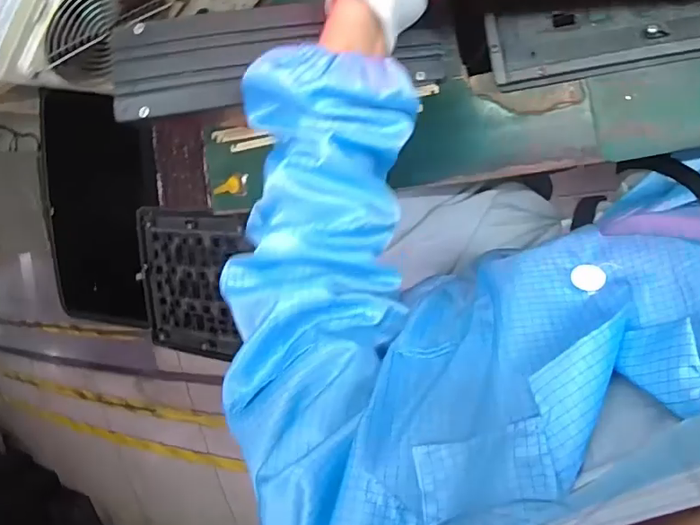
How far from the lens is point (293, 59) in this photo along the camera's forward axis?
32.5 cm

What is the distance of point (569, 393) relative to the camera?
226 millimetres

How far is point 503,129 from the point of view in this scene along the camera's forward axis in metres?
0.448

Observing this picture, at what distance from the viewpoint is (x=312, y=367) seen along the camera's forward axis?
1.019ft

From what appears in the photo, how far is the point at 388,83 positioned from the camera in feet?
1.100

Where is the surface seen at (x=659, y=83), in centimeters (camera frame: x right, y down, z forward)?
(24.3, -13.8, 37.1)

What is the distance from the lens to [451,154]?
1.547 feet

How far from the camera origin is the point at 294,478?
259mm

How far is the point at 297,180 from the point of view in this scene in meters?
0.336

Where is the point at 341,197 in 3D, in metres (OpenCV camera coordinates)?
(-0.005, -0.040, 0.342)

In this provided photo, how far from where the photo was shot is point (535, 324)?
0.278m

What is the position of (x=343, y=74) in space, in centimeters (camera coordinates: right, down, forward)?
(-0.6, -11.2, 32.1)
